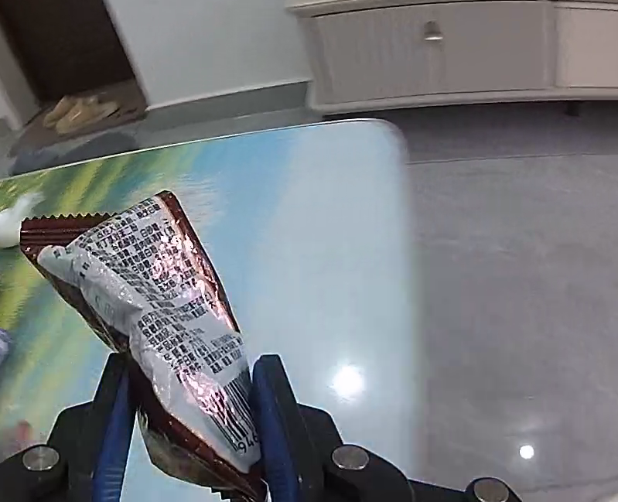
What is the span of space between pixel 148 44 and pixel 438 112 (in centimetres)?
92.6

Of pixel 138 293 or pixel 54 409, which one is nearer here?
pixel 138 293

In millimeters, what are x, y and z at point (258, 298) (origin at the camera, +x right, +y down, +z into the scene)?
(-29, 28, 274)

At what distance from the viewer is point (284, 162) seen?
37.4 cm

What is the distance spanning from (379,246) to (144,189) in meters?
0.214

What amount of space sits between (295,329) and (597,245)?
2.788ft

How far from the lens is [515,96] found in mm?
1077

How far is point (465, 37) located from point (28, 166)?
4.802ft

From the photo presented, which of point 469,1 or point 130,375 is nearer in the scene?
point 130,375

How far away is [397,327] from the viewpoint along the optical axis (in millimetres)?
243

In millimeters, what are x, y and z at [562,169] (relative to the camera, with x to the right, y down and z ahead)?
(626, -187, 1027)

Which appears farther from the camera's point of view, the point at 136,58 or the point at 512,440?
the point at 136,58

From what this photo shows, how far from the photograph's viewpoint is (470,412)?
2.168ft

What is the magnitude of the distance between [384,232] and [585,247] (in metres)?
0.759

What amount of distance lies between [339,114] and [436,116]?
0.976 ft

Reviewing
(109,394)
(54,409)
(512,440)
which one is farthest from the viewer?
(512,440)

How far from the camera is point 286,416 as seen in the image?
0.093 metres

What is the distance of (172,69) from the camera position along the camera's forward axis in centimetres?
143.5

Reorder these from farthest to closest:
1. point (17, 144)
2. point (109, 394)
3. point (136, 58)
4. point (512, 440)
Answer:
point (17, 144) > point (136, 58) > point (512, 440) > point (109, 394)

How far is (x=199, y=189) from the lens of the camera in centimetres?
37.0

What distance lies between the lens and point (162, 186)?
384mm

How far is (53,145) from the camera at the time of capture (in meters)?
1.690

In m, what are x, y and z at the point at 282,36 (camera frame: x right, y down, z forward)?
(-0.054, -0.636, 1.325)
